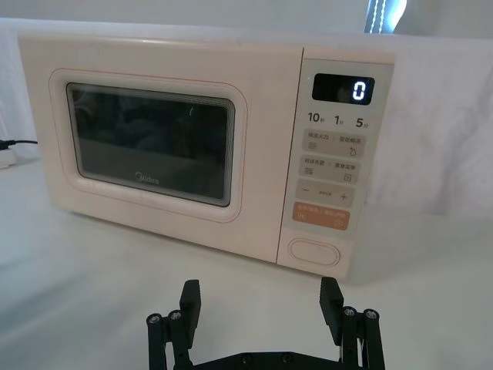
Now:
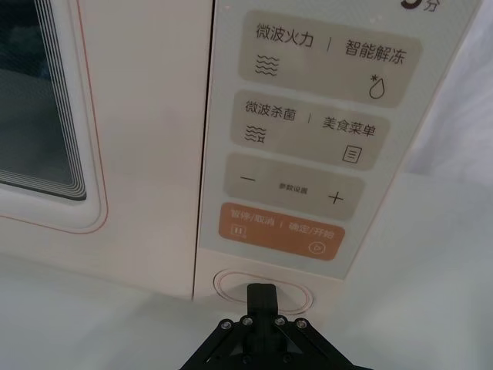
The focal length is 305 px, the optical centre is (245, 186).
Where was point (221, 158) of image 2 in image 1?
[294, 181]
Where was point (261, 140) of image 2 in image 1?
[311, 173]
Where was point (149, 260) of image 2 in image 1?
[256, 236]
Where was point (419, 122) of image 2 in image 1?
[371, 164]
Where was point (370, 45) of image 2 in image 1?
[348, 138]
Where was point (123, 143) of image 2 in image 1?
[254, 176]
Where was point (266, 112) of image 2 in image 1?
[313, 162]
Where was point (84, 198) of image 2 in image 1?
[228, 205]
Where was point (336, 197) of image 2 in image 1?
[343, 196]
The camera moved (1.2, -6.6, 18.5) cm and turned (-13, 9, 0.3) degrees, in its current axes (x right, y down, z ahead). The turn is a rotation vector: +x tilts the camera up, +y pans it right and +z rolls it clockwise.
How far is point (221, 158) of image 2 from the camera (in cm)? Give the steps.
Match in image 1: (294, 181)
Lens distortion: small
Corrected for the turn = (294, 181) rotated by (13, -9, -0.3) degrees = (246, 111)
Disparity in y = 111 - 158 = -47 px
Pixels from centre = 111 - 186 = -75 px
Depth = (focal length * move down - pixels from centre * move ahead) / disparity = (305 * (-6.6) - (-75) * 18.5) / (-47) = (-2013 - (-1387.5)) / (-47) = -625.5 / (-47) = 13.3 cm
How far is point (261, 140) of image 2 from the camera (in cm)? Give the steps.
Match in image 1: (311, 173)
Lens distortion: small
Corrected for the turn = (311, 173) rotated by (13, -9, -0.3) degrees = (263, 102)
Disparity in y = 102 - 140 = -38 px
Pixels from centre = 102 - 186 = -84 px
Depth = (focal length * move down - pixels from centre * move ahead) / disparity = (305 * (-6.6) - (-84) * 18.5) / (-38) = (-2013 - (-1554)) / (-38) = -459 / (-38) = 12.1 cm
